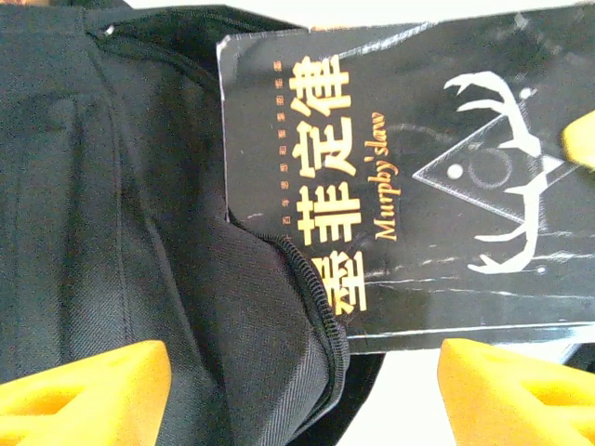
which is nearer, the point at (153, 117) or the point at (555, 67)
point at (555, 67)
What distance separates the point at (249, 424) from the camera? Measure in centimeters. Digits only.
14.2
Distance of the point at (153, 117) relative to the point at (485, 92)? Measure in centimeters. Digits only.
18.8
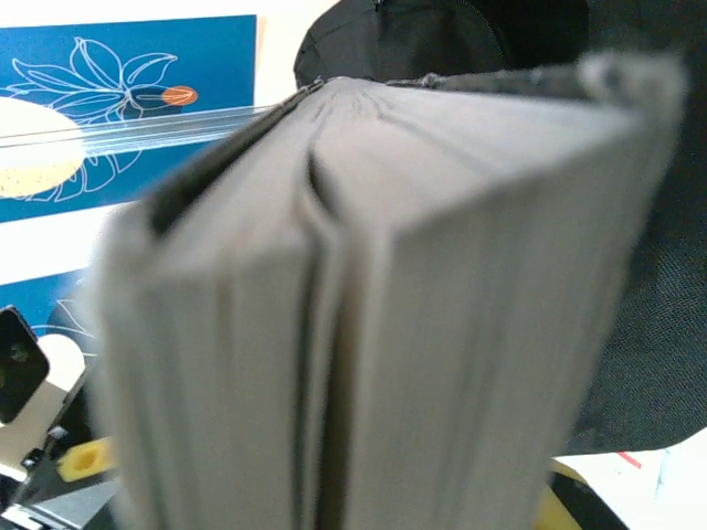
which is nearer, the point at (608, 485) or the point at (233, 24)
point at (608, 485)
What distance separates the point at (71, 122) from the camera? Measure in centimeters. Digits only.
75.4
Distance of the point at (51, 30) relative to the point at (71, 122)? Measure in centimeters. Digits only.
22.6
